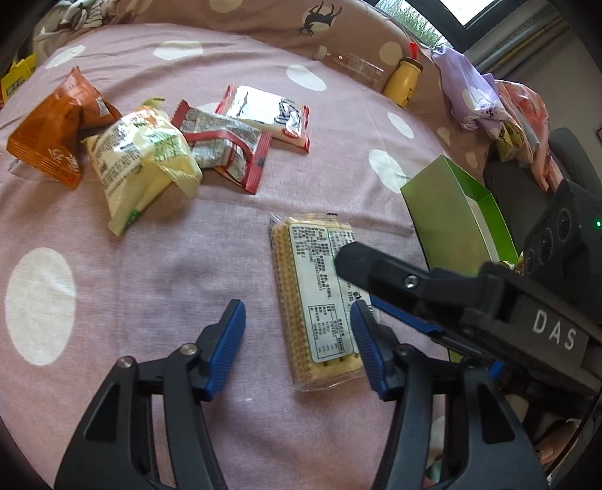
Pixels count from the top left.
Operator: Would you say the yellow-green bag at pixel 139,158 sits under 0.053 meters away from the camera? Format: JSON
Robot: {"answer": false}
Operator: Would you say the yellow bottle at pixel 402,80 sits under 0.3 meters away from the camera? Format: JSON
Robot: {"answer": false}
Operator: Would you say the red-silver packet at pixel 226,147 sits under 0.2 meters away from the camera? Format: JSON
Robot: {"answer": true}
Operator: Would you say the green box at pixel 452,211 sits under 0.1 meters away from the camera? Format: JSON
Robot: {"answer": false}
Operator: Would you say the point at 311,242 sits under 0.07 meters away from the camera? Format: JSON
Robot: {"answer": false}
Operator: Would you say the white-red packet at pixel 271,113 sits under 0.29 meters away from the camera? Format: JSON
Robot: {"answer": true}
